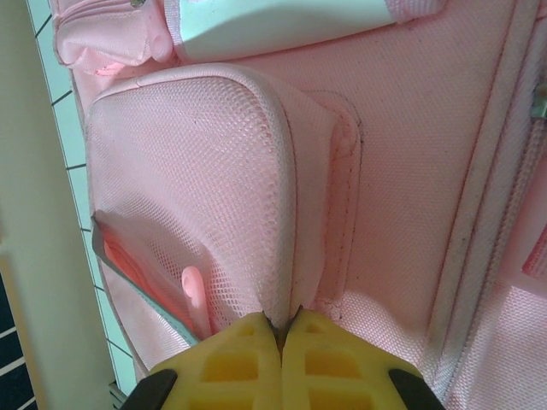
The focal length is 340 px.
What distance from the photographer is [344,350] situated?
0.228 feet

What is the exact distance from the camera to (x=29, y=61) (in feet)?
1.74

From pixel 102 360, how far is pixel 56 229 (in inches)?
9.97

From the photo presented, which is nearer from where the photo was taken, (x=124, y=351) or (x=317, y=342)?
(x=317, y=342)

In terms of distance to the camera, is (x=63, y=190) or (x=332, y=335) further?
(x=63, y=190)

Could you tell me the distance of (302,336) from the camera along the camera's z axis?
0.08m

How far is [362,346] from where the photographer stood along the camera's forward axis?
0.230 ft

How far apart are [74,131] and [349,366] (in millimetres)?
526

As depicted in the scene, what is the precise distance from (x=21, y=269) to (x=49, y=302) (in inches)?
2.80

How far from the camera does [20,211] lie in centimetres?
53.1

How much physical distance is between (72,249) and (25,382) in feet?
0.73

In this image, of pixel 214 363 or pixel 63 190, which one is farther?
pixel 63 190

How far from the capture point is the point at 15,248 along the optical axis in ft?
1.74

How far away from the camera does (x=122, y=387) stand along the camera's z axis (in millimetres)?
599

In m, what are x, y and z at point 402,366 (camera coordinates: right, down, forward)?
(0.024, 0.030, 0.063)

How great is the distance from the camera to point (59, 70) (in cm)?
46.7

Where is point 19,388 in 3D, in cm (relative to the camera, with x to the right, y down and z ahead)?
(-40.8, 28.9, 53.9)
